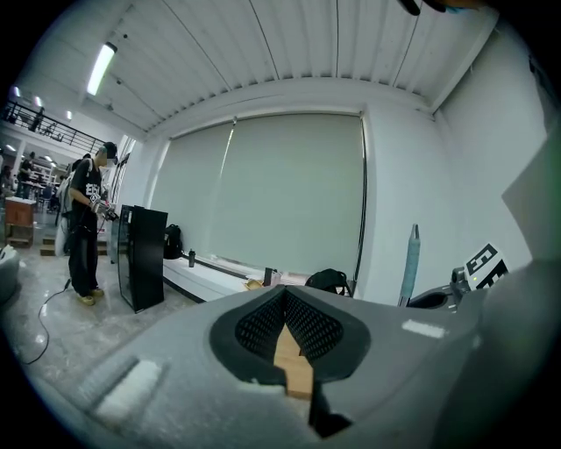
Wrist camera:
The camera sees the surface at (210, 171) at a depth of one hundred sixty centimetres.
The Euclidean distance from the surface at (330, 267) to the surface at (194, 134) measures two hundred eighty-seven centimetres.
The surface at (301, 118) lies at a distance from the surface at (313, 139) of about thirty-seven centimetres.
Straight-line distance, the surface at (317, 130) to the surface at (210, 171): one hundred forty-six centimetres.
Looking through the camera, the surface at (194, 134) is about one hundred eighty centimetres away.
